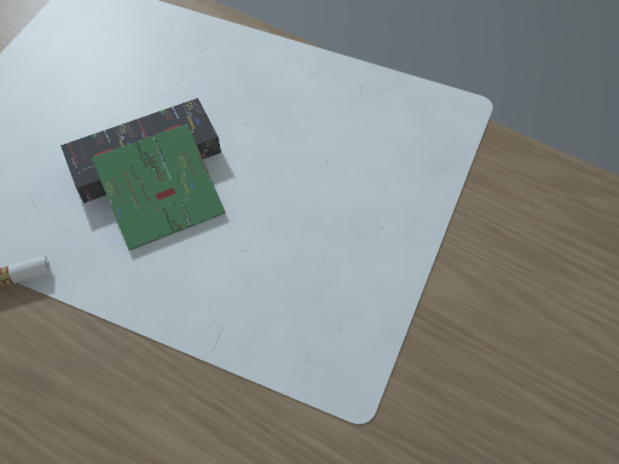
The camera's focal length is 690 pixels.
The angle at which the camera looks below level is 58°.
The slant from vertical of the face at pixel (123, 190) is 71°.
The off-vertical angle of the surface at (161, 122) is 90°.
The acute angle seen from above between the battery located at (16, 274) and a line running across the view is 19°.
